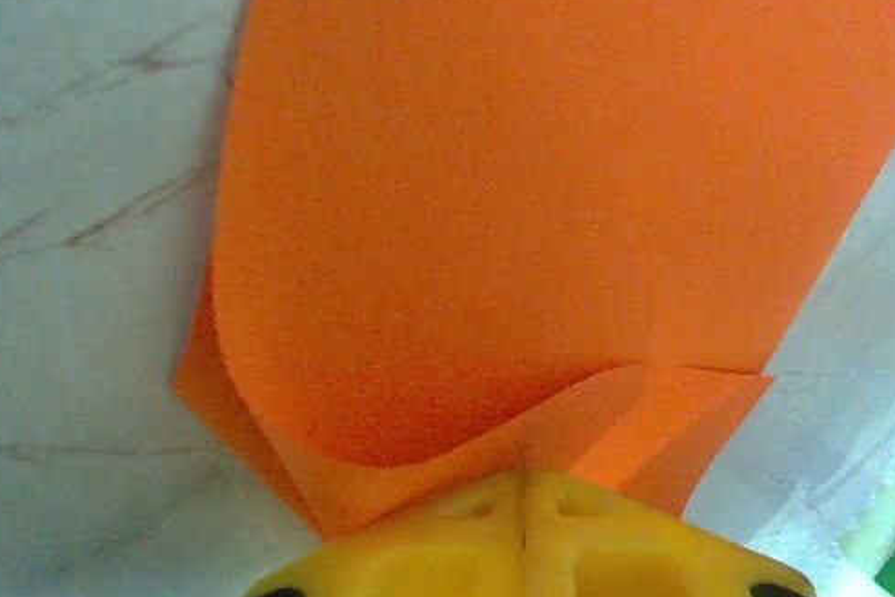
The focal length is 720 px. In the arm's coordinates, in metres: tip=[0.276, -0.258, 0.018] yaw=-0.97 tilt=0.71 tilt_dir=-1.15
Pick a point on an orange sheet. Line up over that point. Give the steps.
Orange sheet: at (588, 64)
Where the gripper would land: (509, 496)
Error right in the image: about 0.010 m
Error up in the image: about 0.056 m
Image right, in the arm's axes = (cos(yaw), sin(yaw)) = (cos(-0.97), sin(-0.97)) = (0.565, -0.825)
Image up, in the arm's axes = (-sin(yaw), cos(yaw)) = (0.825, 0.565)
Move = error right * image right + error up * image up = 0.010 * (0.565, -0.825) + 0.056 * (0.825, 0.565) = (0.052, 0.023) m
New position = tip + move = (0.276, -0.258) + (0.052, 0.023) = (0.328, -0.235) m
Distance to move = sqrt(0.052^2 + 0.023^2) = 0.057 m
Lined up before the move (within 0.02 m)? 0.057 >= 0.02, so no
